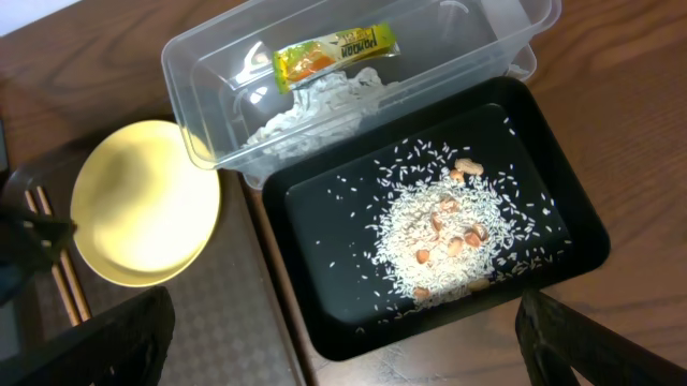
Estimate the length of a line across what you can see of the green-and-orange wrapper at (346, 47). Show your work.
Real size ≈ 13.2 cm
Edges: (275, 73), (391, 32)
Apparent size = √((391 − 275)² + (73 − 32)²) = 123 px
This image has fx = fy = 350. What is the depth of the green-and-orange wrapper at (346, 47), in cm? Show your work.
Depth = focal length × real size ÷ apparent size = 350 × 13.2 ÷ 123 = 37.6 cm
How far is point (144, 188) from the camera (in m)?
0.408
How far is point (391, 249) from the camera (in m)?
0.351
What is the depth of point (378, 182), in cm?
36.4
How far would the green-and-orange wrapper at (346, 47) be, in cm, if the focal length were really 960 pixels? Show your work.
Depth = focal length × real size ÷ apparent size = 960 × 13.2 ÷ 123 = 103.0 cm
